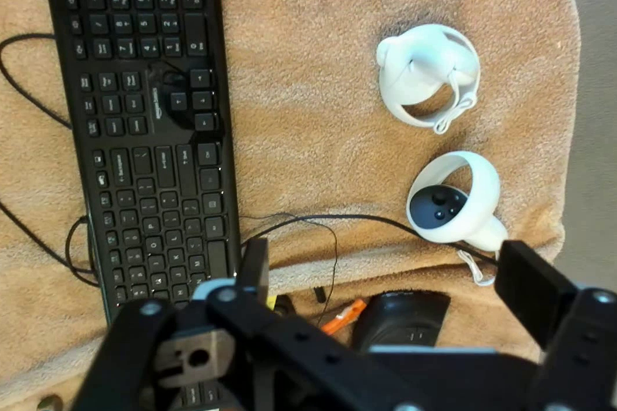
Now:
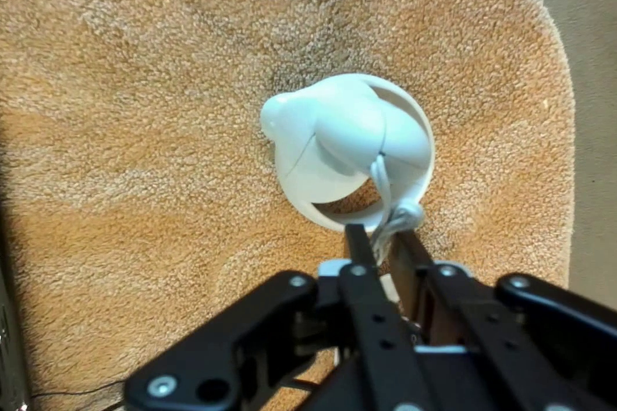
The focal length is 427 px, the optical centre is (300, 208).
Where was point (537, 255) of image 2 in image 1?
[544, 150]
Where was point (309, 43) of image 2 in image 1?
[405, 4]
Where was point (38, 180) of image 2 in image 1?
[245, 88]
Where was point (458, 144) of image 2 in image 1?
[496, 72]
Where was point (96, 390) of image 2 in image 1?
[265, 218]
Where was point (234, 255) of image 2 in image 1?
[349, 140]
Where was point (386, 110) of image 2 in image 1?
[456, 47]
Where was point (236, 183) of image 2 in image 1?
[354, 94]
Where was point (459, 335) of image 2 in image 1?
on the gripper
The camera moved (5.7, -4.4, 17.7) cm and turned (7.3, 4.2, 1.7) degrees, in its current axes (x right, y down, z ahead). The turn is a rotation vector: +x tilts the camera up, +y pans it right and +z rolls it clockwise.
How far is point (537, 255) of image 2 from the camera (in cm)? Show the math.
Match in image 1: (544, 150)
Lens distortion: small
Without the rotation = (544, 150) rotated by (-7.3, -4.2, -1.7) degrees = (501, 200)
Disparity in y = 200 - 255 = -55 px
Pixels from centre = 200 - 208 = -8 px
Depth = (focal length * move down - pixels from centre * move ahead) / disparity = (427 * (-4.4) - (-8) * 17.7) / (-55) = (-1878.8 - (-141.6)) / (-55) = -1737.2 / (-55) = 31.6 cm
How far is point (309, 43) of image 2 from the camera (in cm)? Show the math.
Match in image 1: (405, 4)
Lens distortion: small
Without the rotation = (405, 4) rotated by (-7.3, -4.2, -1.7) degrees = (363, 67)
Disparity in x = 363 - 309 = 54 px
Pixels from centre = 363 - 300 = 63 px
Depth = (focal length * move right - pixels from centre * move ahead) / disparity = (427 * 5.7 - 63 * 17.7) / 54 = (2433.9 - 1115.1) / 54 = 1318.8 / 54 = 24.4 cm
